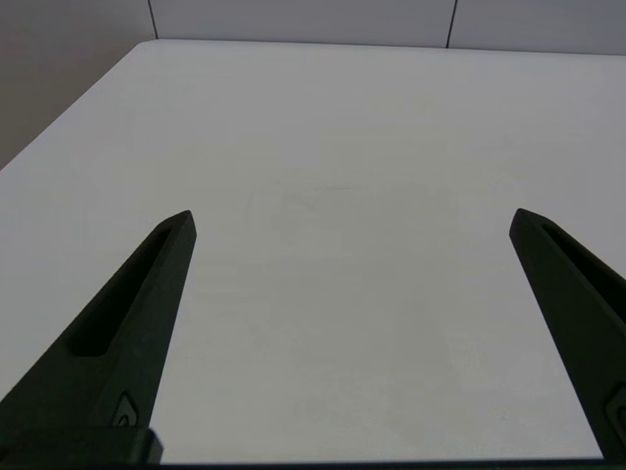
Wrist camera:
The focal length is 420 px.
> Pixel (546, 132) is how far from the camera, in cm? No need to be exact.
Approximately 42 cm
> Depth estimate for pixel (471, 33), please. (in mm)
Approximately 587 mm
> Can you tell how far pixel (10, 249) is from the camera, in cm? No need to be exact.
Approximately 29 cm
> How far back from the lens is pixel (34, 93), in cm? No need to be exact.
Approximately 67 cm
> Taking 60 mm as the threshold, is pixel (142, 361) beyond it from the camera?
Yes
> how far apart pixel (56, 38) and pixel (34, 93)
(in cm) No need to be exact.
Approximately 11 cm
